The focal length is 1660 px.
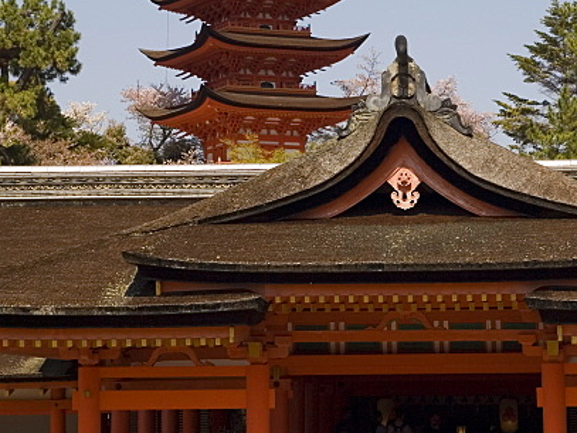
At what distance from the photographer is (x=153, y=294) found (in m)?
20.1

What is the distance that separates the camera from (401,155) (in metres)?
20.9

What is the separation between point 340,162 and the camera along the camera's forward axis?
71.8 feet

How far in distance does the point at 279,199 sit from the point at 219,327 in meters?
2.62

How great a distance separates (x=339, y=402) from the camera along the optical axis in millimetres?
27315

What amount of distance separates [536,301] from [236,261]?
3485 mm

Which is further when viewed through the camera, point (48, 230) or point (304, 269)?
point (48, 230)

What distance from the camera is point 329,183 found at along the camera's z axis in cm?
2087

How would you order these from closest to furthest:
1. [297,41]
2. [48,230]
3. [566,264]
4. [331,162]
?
[566,264] → [331,162] → [48,230] → [297,41]

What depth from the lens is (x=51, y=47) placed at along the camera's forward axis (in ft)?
197

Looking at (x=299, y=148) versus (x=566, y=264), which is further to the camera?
(x=299, y=148)

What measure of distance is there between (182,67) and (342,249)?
43.3 metres

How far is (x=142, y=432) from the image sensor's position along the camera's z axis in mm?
25709

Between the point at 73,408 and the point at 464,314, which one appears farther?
the point at 73,408

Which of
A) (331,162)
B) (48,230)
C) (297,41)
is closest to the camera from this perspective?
(331,162)

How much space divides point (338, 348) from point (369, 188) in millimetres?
2071

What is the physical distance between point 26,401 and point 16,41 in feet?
114

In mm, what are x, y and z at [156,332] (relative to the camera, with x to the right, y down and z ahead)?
(-1522, 1344, 19278)

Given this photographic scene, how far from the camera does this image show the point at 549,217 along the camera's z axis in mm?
20980

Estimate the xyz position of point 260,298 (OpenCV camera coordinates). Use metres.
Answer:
(-0.32, 0.94, 18.92)

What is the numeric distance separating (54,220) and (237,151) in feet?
87.4

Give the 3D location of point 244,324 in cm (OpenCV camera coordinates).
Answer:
(-50, 123, 1905)

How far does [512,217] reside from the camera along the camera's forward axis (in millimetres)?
20999
